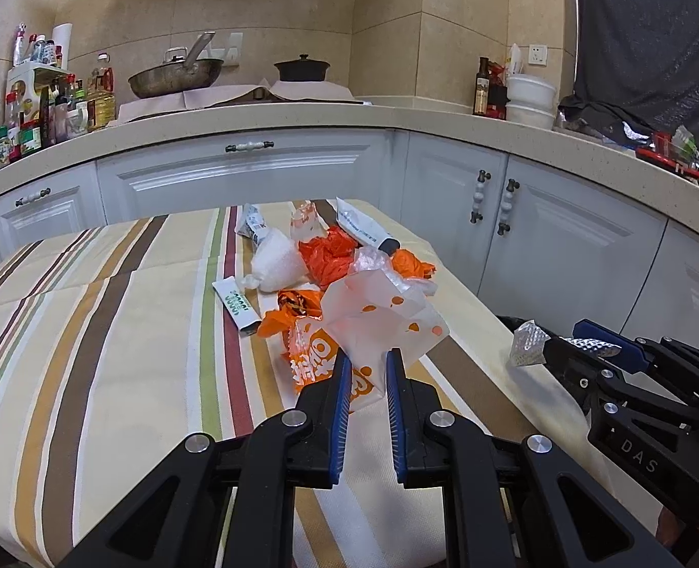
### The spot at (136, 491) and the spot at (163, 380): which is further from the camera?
the spot at (163, 380)

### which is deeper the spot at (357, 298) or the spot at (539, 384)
the spot at (539, 384)

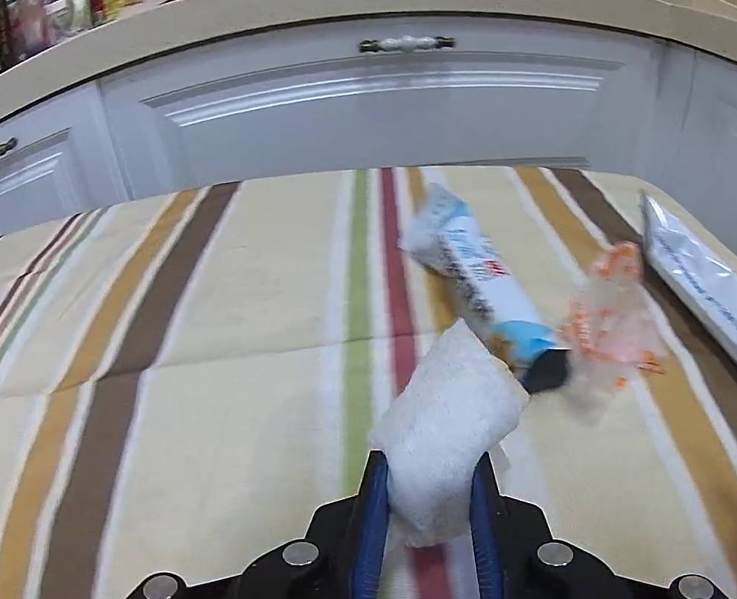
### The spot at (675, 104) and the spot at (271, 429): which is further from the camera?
the spot at (675, 104)

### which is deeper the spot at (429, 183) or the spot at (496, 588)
the spot at (429, 183)

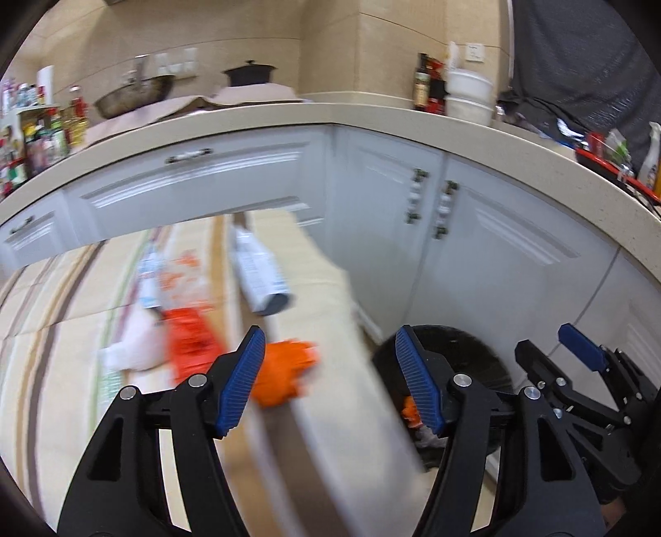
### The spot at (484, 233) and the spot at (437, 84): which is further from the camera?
the spot at (437, 84)

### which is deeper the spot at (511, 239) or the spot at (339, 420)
the spot at (511, 239)

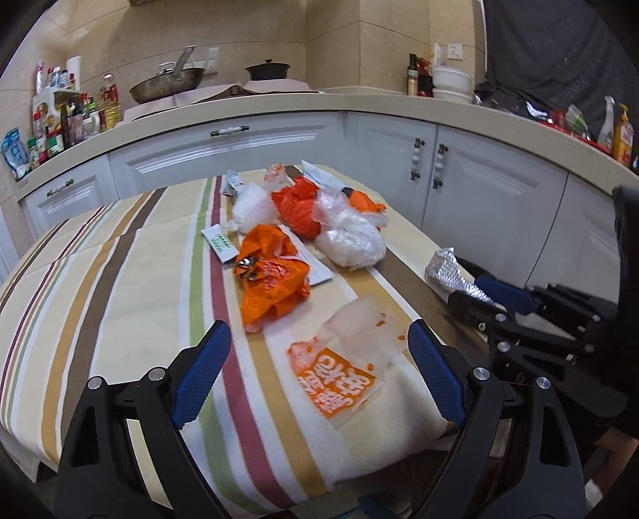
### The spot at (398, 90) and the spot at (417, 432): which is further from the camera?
the spot at (398, 90)

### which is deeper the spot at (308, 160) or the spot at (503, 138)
the spot at (308, 160)

